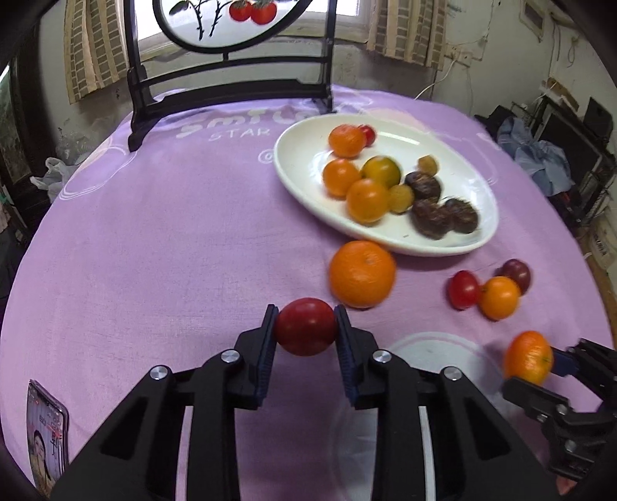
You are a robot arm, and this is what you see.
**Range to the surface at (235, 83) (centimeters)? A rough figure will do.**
32 cm

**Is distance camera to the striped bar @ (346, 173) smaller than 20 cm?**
I can't tell, because I don't see any striped bar.

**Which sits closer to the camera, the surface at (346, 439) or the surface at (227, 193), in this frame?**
the surface at (346, 439)

